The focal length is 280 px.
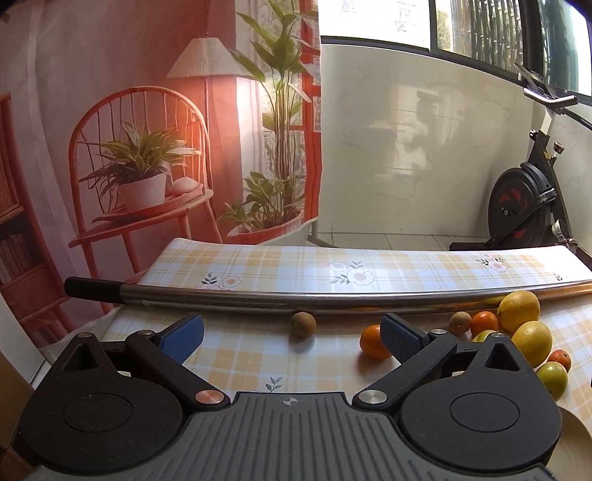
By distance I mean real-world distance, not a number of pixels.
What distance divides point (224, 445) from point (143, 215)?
770 mm

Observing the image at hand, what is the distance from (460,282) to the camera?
0.363m

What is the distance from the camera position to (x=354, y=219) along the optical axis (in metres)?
1.439

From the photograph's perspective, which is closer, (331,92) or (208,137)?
(208,137)

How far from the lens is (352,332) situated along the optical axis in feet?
0.972

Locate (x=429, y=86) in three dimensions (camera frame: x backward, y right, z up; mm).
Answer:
(-1050, 674, 797)

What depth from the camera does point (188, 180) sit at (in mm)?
748

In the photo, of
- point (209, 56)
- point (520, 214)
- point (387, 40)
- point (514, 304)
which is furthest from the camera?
point (387, 40)

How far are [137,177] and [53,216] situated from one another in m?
0.257

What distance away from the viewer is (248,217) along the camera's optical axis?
966 millimetres

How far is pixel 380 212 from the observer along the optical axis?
55.74 inches

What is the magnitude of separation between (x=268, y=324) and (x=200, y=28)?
0.776m

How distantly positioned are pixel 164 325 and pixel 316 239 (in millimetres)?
1053

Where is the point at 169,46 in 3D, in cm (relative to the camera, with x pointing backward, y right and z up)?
(-52.8, -31.9, 53.7)

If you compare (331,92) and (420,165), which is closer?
(331,92)

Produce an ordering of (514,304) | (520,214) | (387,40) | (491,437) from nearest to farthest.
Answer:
(491,437) < (514,304) < (520,214) < (387,40)

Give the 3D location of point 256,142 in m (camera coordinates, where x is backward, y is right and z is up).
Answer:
(-0.861, -0.115, 0.354)

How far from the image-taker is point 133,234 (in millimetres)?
689

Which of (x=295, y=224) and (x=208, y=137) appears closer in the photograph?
(x=208, y=137)

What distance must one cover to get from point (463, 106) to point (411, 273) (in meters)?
1.254

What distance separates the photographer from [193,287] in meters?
0.371

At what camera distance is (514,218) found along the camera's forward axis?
38.81 inches

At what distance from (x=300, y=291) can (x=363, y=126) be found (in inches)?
43.18
